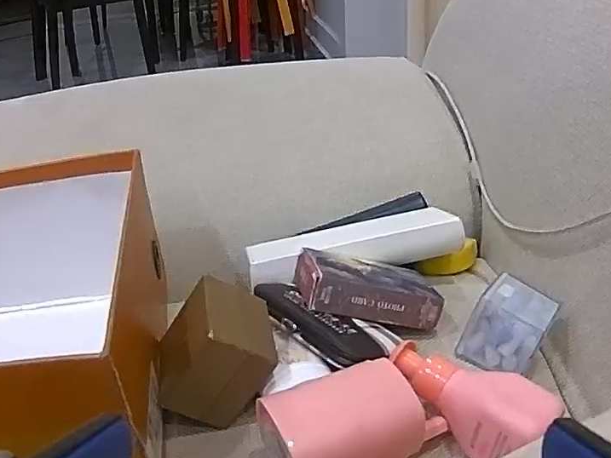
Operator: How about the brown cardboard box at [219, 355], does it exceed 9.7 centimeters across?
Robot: Nope
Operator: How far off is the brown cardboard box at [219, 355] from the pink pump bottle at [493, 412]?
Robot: The distance is about 13.7 centimeters.
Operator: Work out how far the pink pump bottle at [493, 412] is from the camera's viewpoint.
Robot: 29.7 centimeters from the camera.
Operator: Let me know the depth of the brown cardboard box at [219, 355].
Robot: Estimated at 30.9 centimeters.
